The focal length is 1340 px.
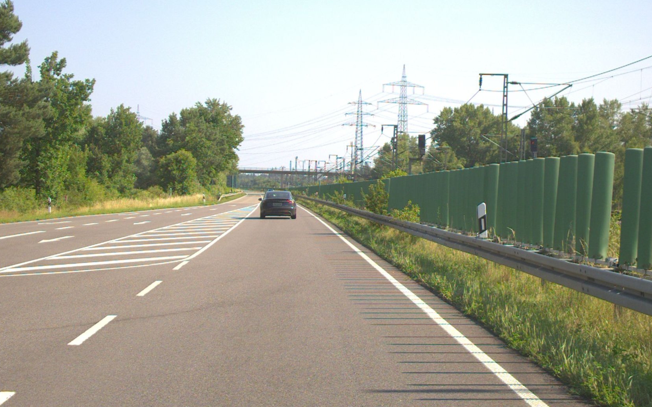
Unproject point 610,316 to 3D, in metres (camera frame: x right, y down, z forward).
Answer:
(3.04, 1.20, 14.43)

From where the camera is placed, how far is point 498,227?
69.9ft

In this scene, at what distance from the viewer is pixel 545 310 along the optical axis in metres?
15.6

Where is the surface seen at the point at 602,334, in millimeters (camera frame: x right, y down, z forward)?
(2754, 1303, 13437)

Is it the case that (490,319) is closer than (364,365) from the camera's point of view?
No

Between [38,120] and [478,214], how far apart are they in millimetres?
46587

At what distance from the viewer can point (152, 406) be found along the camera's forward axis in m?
9.37

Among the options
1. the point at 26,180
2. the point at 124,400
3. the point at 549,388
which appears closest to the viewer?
the point at 124,400

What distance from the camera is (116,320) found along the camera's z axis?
15.3 m

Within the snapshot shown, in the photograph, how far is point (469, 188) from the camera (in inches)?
1060

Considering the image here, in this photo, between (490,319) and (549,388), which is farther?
(490,319)

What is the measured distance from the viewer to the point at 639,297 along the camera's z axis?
1251 cm

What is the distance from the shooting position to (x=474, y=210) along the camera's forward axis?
2588cm

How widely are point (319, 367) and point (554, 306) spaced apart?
5518 millimetres

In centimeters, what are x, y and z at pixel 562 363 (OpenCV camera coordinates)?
(201, 136, 1149)

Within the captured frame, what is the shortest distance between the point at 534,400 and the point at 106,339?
5169 mm

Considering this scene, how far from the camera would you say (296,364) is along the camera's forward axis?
1165cm

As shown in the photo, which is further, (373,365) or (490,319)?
(490,319)

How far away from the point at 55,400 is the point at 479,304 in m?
8.02

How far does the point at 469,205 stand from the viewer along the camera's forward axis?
88.3 ft

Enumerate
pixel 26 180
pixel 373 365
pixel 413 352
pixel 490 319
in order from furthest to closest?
pixel 26 180 → pixel 490 319 → pixel 413 352 → pixel 373 365

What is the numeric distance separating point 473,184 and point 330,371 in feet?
50.7

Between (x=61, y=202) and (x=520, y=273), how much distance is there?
171 feet
